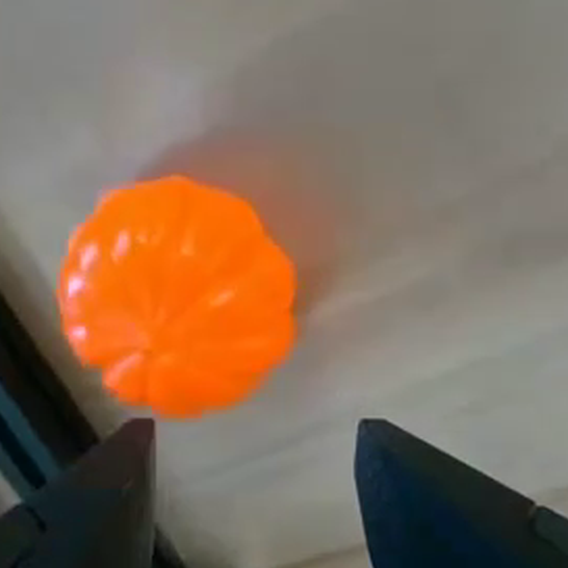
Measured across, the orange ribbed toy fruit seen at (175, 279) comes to 4.6 cm.
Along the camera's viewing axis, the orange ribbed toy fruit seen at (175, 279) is 12.6 cm out.
